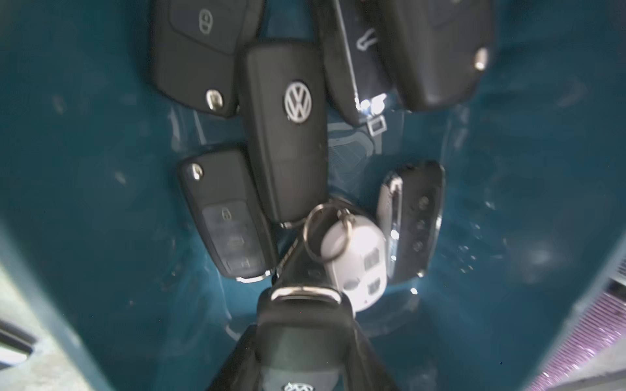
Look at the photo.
**If the flip key at (x=359, y=83) is nudged a bit to the left in the camera view, does the horizontal gap between it and the black car key at (x=216, y=181) shrink?**
Yes

**If someone pokes the right side of the flip key at (x=359, y=83) from the camera's perspective, does it slide closer or farther with respect to the black car key at (x=216, y=181)?**
Closer

**Suppose the gripper picks items starting from the bottom of the frame and working up. Which of the flip key at (x=359, y=83) or the black car key at (x=216, y=181) does it pick second?**
The flip key

**When handing tools across in bottom-to-top image order, which of the flip key at (x=359, y=83) or the black car key at (x=216, y=181) passes over first?**
The black car key

